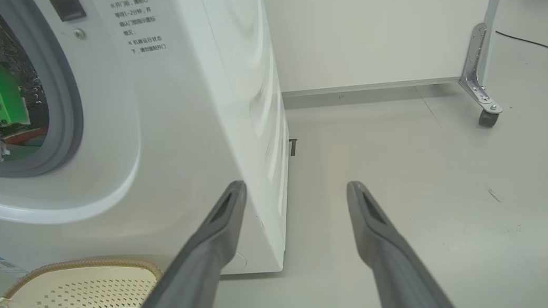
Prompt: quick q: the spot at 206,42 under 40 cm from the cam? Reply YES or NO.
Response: YES

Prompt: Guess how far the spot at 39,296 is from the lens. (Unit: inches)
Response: 15.6 in

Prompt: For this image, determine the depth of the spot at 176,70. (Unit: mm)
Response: 223 mm

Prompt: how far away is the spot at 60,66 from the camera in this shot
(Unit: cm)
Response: 24.3 cm

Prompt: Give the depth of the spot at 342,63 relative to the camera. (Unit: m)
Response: 0.767 m

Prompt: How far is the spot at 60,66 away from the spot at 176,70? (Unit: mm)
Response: 114 mm

